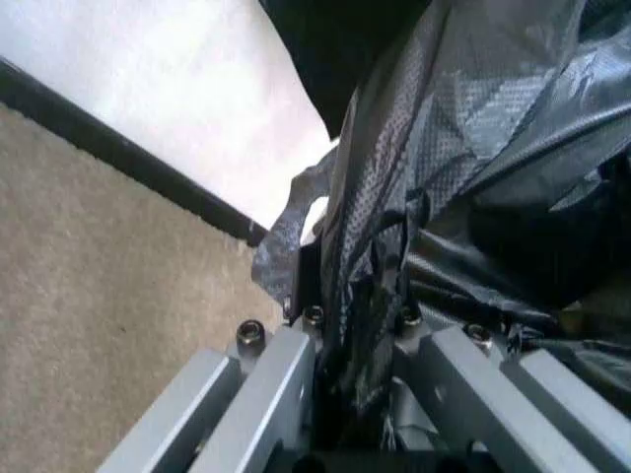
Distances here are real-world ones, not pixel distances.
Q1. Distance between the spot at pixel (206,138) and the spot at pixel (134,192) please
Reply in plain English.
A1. Close to 5.4 inches.

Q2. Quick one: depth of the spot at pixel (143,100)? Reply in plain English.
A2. That's 16.3 inches.

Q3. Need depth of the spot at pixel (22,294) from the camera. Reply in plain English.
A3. Roughly 14.0 inches from the viewpoint.

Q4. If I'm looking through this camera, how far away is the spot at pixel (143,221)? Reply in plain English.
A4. The camera is 19.5 inches from the spot at pixel (143,221).

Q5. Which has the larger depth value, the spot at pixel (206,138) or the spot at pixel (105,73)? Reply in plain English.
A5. The spot at pixel (206,138) lies farther out.

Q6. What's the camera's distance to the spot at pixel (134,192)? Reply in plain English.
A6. Estimated at 19.5 inches.

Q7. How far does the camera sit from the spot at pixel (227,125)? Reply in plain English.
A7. The camera is 18.0 inches from the spot at pixel (227,125).

